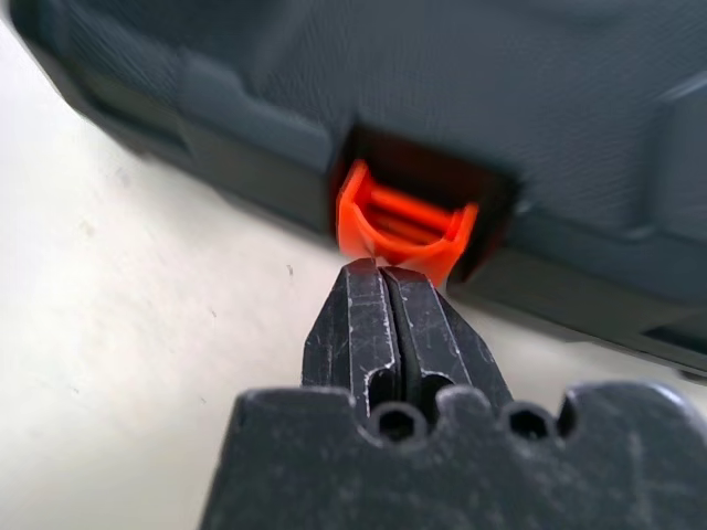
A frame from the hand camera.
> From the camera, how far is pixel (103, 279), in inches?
5.1
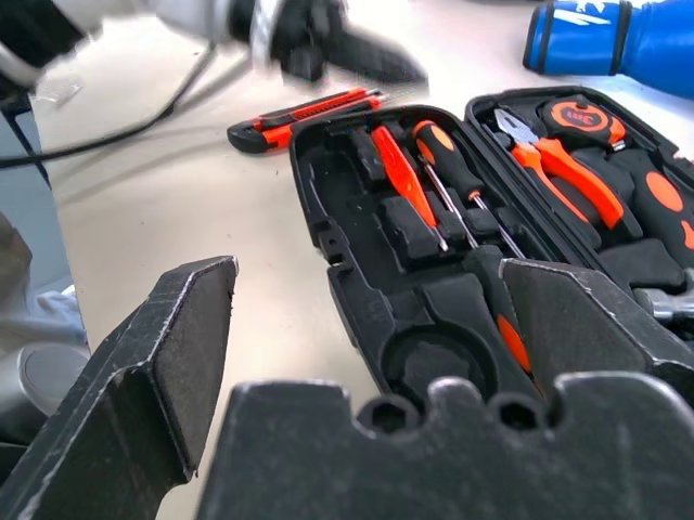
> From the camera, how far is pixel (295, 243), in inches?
10.8
